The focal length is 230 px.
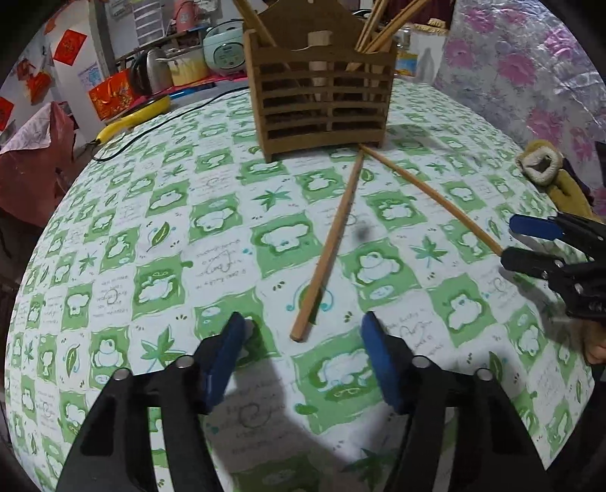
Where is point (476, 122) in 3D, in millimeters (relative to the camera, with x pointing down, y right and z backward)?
(-311, 396, -357)

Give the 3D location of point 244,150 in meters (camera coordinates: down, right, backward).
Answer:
(-0.121, -0.067, -0.237)

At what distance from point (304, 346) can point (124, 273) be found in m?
0.144

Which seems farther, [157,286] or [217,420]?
[157,286]

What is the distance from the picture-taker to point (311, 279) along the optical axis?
0.139 metres

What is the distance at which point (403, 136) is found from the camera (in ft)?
0.866

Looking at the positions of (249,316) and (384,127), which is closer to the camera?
(249,316)

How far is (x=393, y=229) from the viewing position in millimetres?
163

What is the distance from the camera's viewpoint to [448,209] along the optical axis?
0.178m

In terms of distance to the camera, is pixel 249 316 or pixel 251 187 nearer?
pixel 249 316

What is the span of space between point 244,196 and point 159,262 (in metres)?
0.088

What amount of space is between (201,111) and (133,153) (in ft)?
0.518

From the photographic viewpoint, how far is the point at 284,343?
0.116 metres

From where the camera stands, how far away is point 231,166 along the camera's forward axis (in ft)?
0.710

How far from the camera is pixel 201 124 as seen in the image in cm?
30.2

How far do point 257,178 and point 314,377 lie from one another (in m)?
0.171

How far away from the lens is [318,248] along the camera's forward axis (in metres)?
0.153

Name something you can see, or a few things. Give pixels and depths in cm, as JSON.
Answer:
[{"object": "wooden holder", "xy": [322, 98], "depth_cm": 18.5}]
